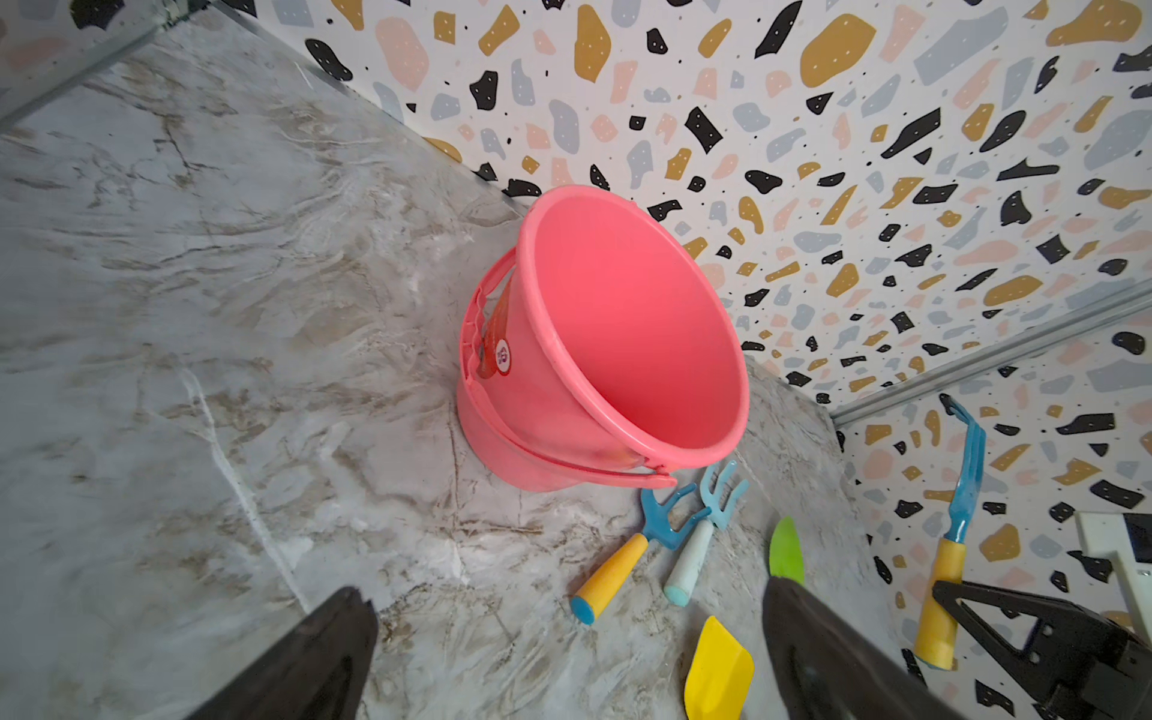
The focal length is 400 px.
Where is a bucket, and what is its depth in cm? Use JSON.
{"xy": [573, 406], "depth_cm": 23.0}
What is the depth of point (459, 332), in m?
0.399
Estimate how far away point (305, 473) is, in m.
0.278
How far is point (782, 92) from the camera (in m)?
0.446
